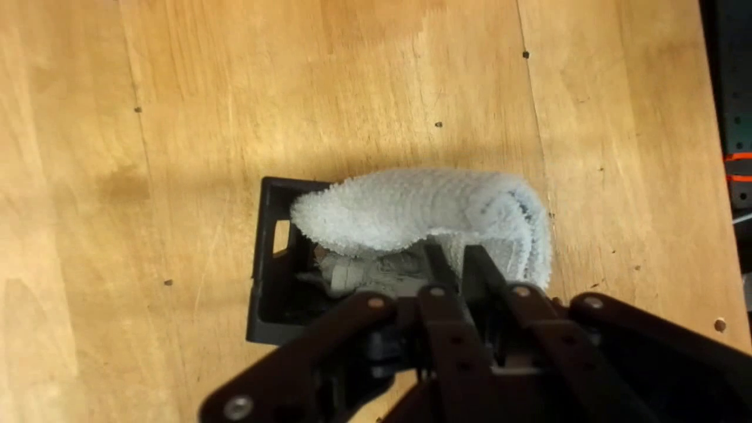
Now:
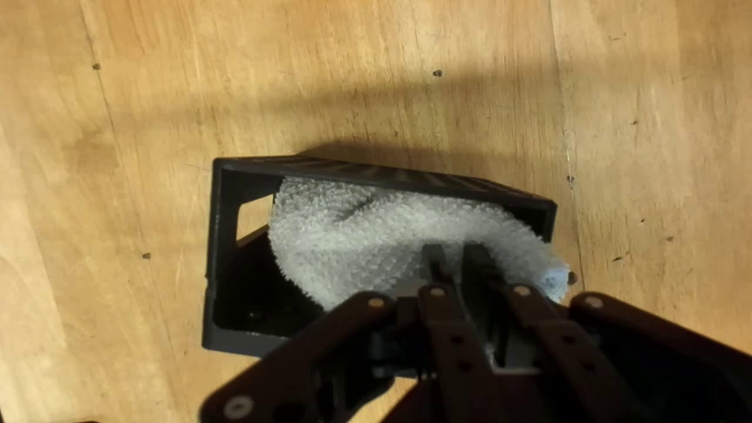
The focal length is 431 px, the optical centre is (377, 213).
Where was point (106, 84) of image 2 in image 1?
[145, 125]
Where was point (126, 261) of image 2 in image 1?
[147, 288]
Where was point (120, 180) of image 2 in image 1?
[149, 210]
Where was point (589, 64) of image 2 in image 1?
[562, 121]
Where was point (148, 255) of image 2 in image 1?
[170, 281]
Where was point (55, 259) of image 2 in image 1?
[77, 286]
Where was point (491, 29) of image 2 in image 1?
[483, 90]
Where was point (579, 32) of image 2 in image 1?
[553, 95]
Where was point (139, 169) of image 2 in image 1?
[169, 201]
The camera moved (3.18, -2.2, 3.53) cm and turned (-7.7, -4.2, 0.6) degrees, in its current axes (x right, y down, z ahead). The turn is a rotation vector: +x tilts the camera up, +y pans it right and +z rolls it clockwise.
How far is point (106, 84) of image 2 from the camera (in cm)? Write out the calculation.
In image 1: (145, 125)
Lens distortion: small
With the camera's turn undone = (145, 125) rotated by (7.7, 4.2, -0.6) degrees = (176, 69)
Parallax in x = 176 - 106 = 70 px
Pixels from centre = 176 - 377 = -201 px
Depth = (focal length * move right - pixels from centre * move ahead) / parallax = (431 * 3.18 - (-201) * 3.53) / 70 = (1370.58 - (-709.53)) / 70 = 2080.11 / 70 = 29.7 cm
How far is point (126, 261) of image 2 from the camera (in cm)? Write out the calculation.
In image 1: (147, 288)
Lens distortion: small
With the camera's turn undone = (147, 288) rotated by (7.7, 4.2, -0.6) degrees = (189, 230)
Parallax in x = 189 - 126 = 63 px
Pixels from centre = 189 - 377 = -188 px
Depth = (focal length * move right - pixels from centre * move ahead) / parallax = (431 * 3.18 - (-188) * 3.53) / 63 = (1370.58 - (-663.64)) / 63 = 2034.22 / 63 = 32.3 cm
